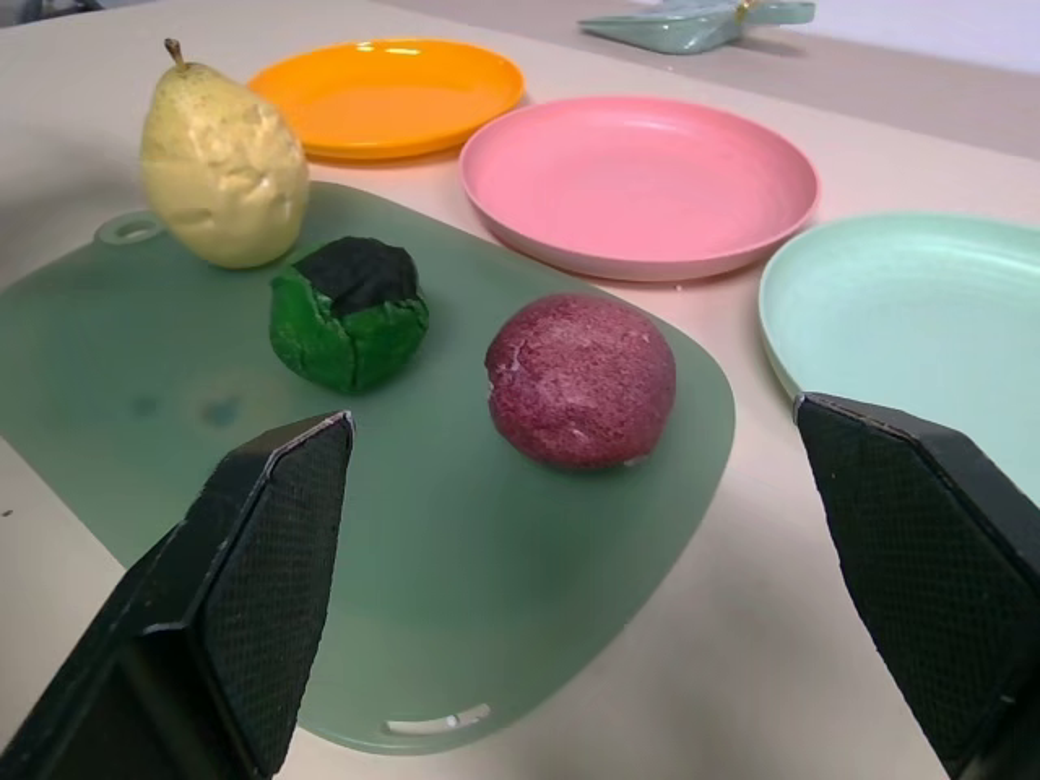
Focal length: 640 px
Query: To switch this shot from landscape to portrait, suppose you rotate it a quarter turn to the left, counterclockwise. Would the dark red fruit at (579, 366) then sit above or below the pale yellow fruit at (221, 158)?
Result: above
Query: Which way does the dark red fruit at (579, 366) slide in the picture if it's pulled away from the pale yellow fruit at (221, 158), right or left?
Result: right
